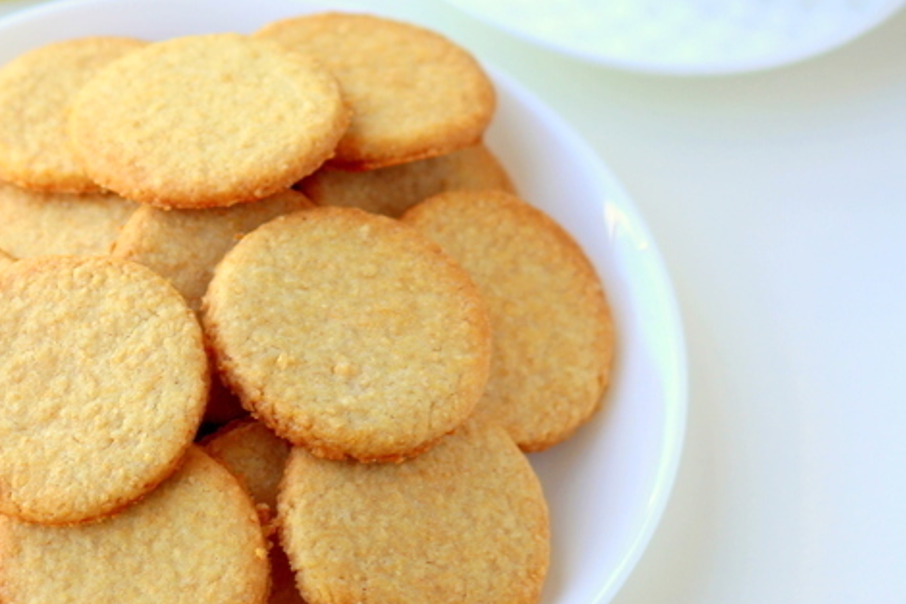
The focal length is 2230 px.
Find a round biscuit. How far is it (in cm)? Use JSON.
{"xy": [349, 334], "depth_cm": 45.6}
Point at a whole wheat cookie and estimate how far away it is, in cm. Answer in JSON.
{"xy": [130, 595], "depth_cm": 43.1}
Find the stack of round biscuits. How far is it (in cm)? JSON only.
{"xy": [220, 365], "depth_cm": 45.1}
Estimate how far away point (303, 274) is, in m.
0.461
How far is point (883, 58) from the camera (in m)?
0.563
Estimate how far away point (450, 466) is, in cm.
45.4
